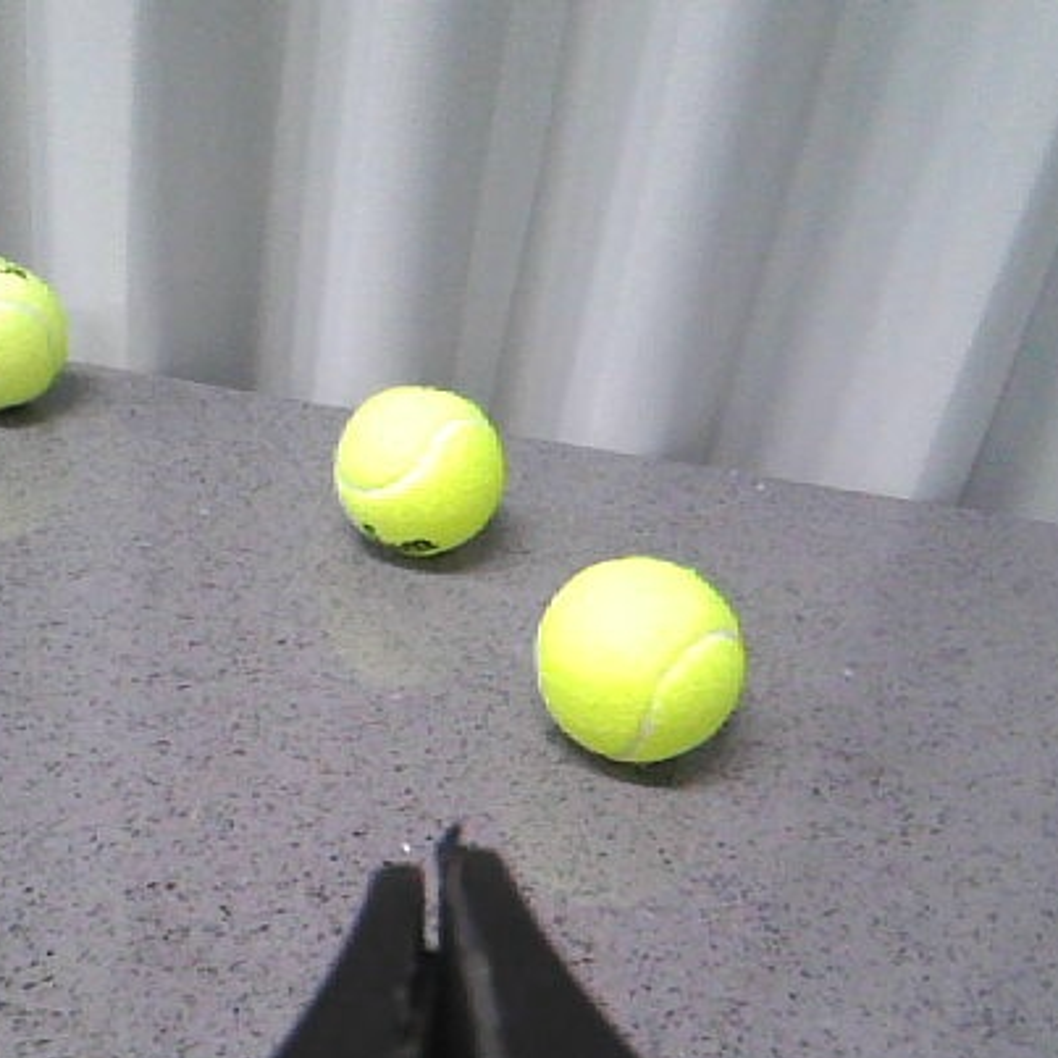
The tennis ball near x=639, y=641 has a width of 0.065 metres.
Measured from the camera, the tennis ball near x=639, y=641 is 0.397 metres away.
